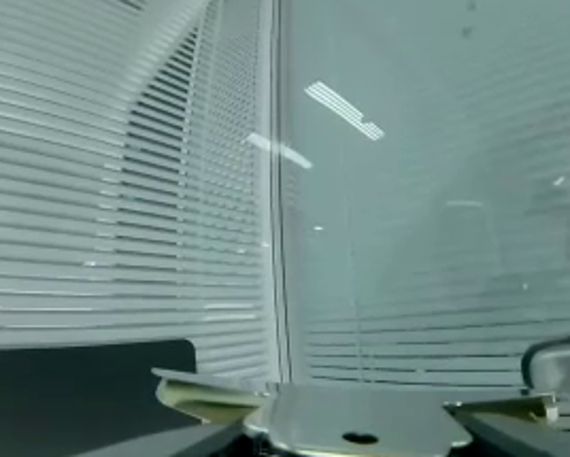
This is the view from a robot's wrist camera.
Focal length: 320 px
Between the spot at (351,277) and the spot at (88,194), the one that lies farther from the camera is the spot at (351,277).
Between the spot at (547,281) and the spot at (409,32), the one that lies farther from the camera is the spot at (409,32).
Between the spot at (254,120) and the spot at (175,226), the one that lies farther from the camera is the spot at (254,120).
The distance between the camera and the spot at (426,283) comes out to 47.2 cm.
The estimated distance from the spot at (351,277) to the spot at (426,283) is 15.2 cm.
